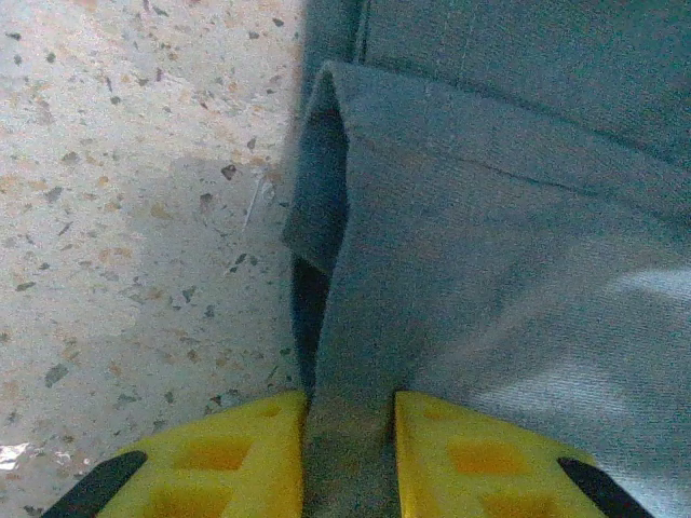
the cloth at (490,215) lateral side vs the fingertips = right
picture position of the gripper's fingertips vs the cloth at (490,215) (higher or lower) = lower
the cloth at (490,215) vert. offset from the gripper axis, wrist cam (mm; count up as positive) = 42
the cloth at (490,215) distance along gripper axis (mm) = 13
